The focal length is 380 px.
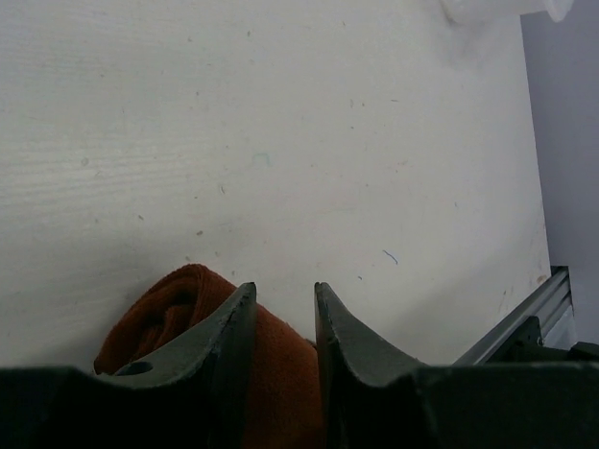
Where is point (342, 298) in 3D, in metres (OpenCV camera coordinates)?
(0.032, 0.057, 0.284)

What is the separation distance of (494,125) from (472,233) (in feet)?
0.551

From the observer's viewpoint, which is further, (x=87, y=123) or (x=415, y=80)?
(x=415, y=80)

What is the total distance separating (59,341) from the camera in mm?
165

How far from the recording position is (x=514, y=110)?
0.549 m

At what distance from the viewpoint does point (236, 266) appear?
0.226 m

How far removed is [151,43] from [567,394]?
0.226 metres

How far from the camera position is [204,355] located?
7.9 cm

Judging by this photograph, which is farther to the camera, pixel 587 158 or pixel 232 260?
pixel 587 158

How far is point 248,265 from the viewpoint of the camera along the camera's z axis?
0.231 m

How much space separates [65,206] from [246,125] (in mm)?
112

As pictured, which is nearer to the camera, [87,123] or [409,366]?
[409,366]

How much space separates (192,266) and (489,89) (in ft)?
1.562

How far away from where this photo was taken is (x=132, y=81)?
0.632 feet

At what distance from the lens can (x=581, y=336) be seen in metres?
0.669

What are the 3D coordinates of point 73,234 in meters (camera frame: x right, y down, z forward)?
(-0.103, 0.005, 0.171)

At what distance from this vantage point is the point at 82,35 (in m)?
0.178

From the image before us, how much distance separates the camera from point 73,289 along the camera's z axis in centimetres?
17.0

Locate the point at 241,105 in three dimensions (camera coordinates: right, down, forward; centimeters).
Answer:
(-3.6, -7.5, 23.5)

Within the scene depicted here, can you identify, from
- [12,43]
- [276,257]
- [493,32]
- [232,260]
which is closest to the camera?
[12,43]

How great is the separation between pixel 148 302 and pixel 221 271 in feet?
0.164

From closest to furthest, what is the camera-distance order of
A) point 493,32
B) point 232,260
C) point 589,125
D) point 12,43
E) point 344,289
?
point 12,43 < point 232,260 < point 344,289 < point 493,32 < point 589,125

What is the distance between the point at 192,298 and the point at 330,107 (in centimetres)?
18.2
